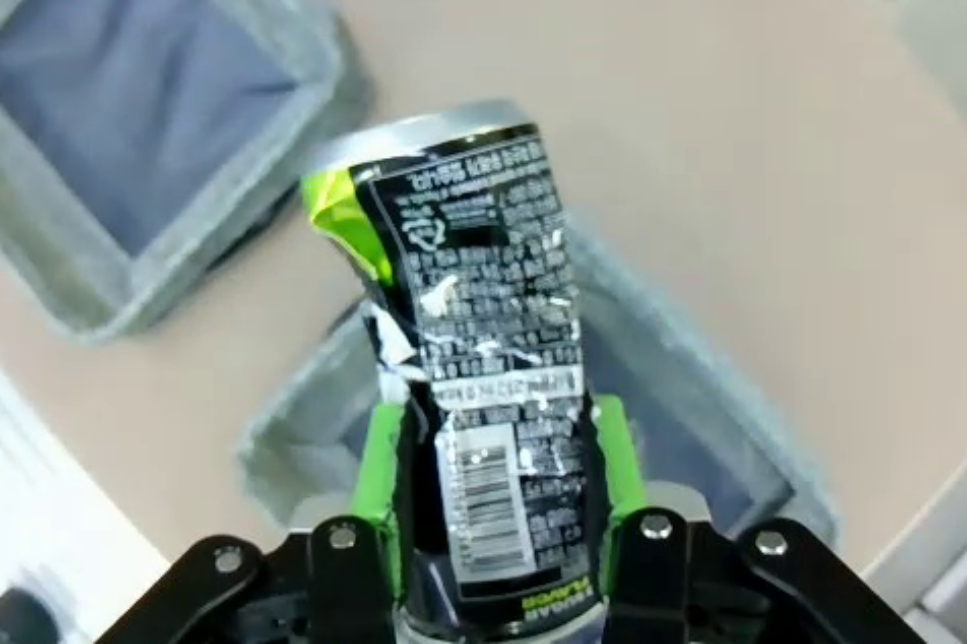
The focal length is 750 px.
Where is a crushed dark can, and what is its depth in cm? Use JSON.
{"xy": [443, 208], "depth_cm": 13.3}
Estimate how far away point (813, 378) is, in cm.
42.9
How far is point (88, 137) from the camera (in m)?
0.443
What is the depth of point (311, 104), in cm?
39.0
